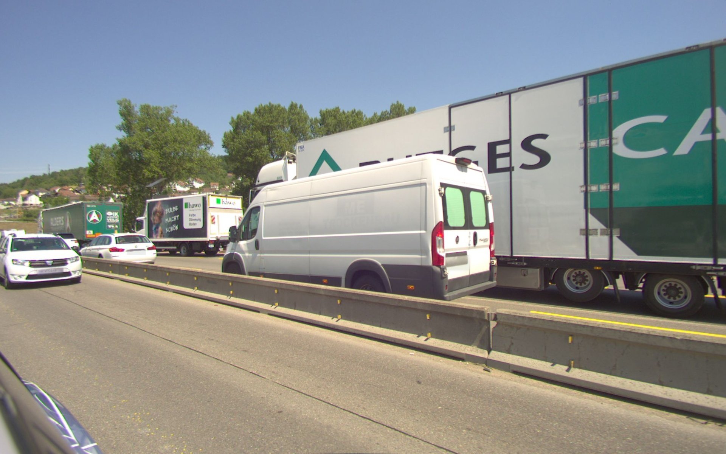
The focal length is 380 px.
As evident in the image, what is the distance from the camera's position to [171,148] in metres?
60.7

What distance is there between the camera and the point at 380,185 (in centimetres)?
596

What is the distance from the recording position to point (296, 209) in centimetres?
719

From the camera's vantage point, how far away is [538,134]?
280 inches

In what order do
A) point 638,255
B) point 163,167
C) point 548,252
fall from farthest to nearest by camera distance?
point 163,167 → point 548,252 → point 638,255

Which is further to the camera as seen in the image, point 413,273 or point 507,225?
point 507,225

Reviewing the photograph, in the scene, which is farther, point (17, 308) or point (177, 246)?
point (177, 246)

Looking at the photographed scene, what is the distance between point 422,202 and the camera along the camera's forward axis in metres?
5.35

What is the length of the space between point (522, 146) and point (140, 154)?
70883 mm

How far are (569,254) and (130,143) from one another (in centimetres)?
6519

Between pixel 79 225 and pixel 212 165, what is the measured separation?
3888cm

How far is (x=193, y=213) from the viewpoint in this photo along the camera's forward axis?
2206cm

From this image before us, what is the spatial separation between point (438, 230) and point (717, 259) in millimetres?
4199

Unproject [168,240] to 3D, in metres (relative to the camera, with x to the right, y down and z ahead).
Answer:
(-11.70, 0.88, 23.40)

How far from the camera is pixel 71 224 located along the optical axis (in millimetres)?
29926

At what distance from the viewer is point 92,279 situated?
1265 centimetres

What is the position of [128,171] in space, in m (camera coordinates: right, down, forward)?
(-38.24, -8.88, 63.05)

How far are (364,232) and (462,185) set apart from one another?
1.72 m

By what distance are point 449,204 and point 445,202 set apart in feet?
0.28

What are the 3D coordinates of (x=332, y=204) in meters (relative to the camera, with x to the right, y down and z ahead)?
(-0.44, -0.35, 6.58)

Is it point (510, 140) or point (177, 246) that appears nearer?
point (510, 140)

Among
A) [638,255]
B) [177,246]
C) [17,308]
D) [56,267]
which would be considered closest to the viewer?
[638,255]

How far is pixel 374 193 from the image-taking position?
5.95 m
